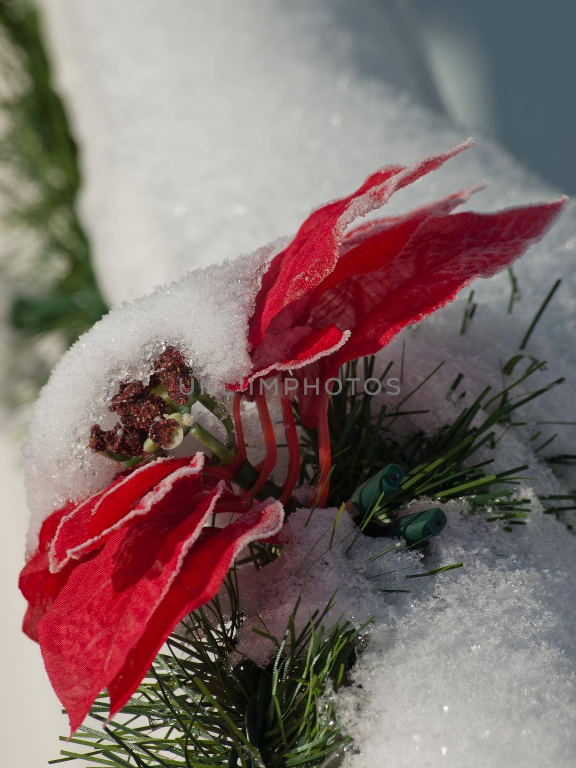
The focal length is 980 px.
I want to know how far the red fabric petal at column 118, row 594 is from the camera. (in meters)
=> 0.261 m.
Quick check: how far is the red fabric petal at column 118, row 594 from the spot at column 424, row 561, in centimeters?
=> 9.2 cm.
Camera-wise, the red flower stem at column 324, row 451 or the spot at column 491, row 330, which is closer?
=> The red flower stem at column 324, row 451.
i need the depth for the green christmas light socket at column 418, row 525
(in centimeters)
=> 28.4 cm.
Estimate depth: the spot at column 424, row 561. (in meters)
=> 0.294 m.
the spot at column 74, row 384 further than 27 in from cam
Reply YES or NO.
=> NO.
